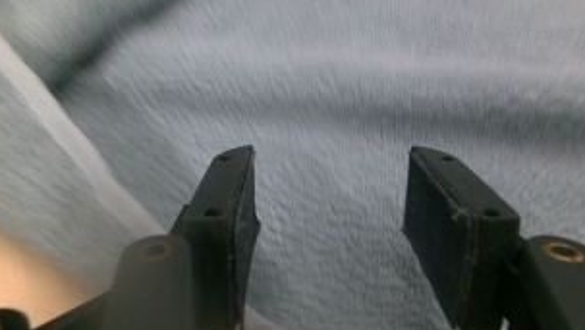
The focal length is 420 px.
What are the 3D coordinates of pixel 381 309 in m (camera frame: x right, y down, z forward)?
(0.024, 0.038, 0.112)

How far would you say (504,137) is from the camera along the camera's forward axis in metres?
0.148

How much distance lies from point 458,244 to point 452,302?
0.039 feet

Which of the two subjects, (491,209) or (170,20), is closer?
(491,209)

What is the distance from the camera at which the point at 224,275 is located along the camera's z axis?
0.075 meters

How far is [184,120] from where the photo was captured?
0.163m

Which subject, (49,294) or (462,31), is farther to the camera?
(462,31)

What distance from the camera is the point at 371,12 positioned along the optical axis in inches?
6.97

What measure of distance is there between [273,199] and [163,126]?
2.18 inches

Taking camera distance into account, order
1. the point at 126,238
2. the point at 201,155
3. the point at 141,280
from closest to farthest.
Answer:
the point at 141,280 → the point at 126,238 → the point at 201,155

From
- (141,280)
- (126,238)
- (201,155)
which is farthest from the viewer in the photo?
(201,155)

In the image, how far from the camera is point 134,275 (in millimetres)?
64

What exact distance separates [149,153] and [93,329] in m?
0.107

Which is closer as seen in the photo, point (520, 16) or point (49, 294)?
point (49, 294)

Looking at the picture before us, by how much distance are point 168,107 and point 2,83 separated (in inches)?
2.23

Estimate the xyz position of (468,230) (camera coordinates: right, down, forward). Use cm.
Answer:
(3.0, 1.1, 7.3)

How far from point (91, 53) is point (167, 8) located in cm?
3.8

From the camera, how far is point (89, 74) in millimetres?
178

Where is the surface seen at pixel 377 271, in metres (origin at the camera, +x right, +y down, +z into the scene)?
(0.024, 0.030, 0.120)

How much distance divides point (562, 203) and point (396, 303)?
63mm

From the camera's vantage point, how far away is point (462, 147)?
6.02 inches

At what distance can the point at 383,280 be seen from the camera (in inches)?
4.61

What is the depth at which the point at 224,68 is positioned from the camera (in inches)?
6.40
